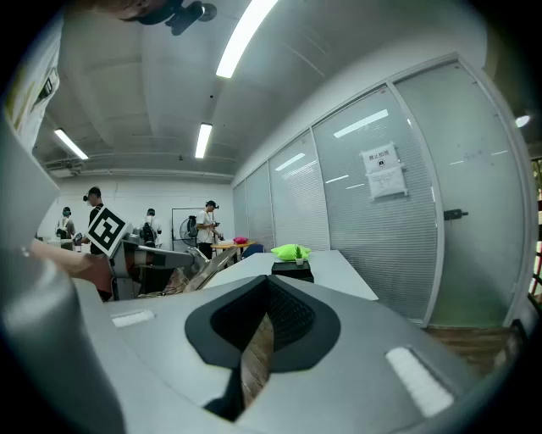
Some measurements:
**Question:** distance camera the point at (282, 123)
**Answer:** 1.96 metres

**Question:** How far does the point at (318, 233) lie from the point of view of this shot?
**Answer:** 1.52 metres

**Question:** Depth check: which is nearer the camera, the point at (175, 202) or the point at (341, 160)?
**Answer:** The point at (341, 160)

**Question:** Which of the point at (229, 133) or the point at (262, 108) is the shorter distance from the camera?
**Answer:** The point at (262, 108)

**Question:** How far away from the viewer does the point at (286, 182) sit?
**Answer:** 1.97 metres

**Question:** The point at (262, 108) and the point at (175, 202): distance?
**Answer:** 3.38 metres

